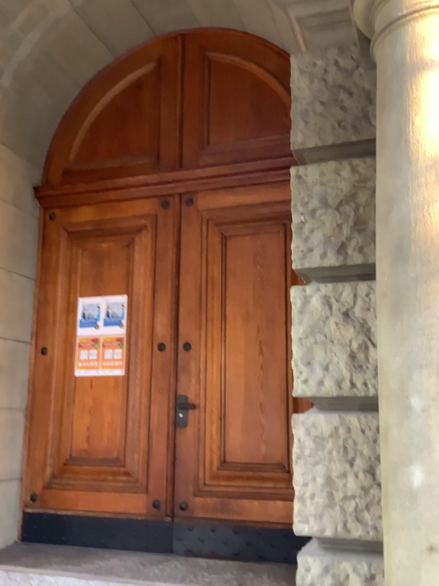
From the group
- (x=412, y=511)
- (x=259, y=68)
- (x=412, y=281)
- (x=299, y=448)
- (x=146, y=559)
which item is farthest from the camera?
(x=259, y=68)

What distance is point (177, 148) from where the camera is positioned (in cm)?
465

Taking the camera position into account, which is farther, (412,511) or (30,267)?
(30,267)

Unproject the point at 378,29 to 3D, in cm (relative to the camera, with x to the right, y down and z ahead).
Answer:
(51, -84, 192)

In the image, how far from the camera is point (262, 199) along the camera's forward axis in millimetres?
4325

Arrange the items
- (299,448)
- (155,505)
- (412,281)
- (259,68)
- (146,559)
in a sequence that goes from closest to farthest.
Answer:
(412,281) → (299,448) → (146,559) → (155,505) → (259,68)

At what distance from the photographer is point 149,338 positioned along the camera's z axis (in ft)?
14.5

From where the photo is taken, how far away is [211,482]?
13.3 feet

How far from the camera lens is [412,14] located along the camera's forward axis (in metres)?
1.80

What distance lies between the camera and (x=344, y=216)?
94.7 inches

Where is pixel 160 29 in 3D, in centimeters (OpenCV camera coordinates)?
(-47, -210, 485)

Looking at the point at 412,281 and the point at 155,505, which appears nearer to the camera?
the point at 412,281

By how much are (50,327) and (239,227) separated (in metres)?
1.67

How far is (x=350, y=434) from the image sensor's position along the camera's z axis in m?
2.21

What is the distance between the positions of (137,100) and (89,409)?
2481 millimetres

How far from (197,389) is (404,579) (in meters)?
2.77

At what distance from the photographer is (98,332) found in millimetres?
4559

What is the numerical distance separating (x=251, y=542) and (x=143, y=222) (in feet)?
7.94

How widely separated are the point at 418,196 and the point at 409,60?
432mm

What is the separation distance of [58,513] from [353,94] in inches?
137

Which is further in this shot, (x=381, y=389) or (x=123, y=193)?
(x=123, y=193)

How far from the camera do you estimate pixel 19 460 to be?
4.53 meters

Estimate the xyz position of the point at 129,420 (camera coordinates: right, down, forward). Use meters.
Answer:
(-0.65, 0.92, 4.34)
